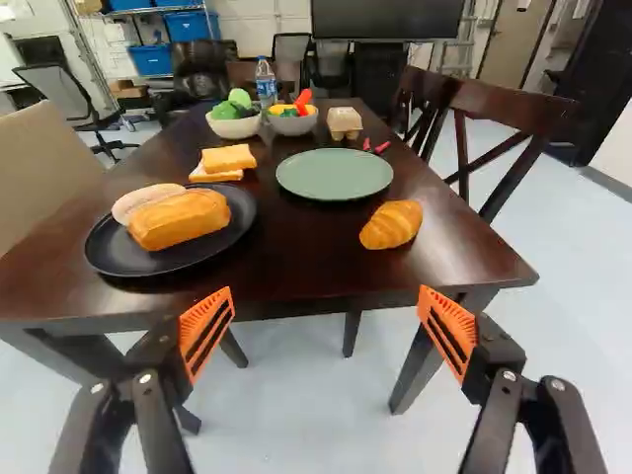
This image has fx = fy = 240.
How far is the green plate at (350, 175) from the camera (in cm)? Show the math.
Real span ≈ 25.0 cm
Endpoints: (276, 175), (393, 175)
Span in the image = 393 − 276 = 117 px
Distance = focal length × real span / span in the image = 240 × 25.0 / 117 = 51.3 cm
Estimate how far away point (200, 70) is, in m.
2.553
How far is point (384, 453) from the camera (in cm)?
72.2
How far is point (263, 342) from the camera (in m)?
0.982
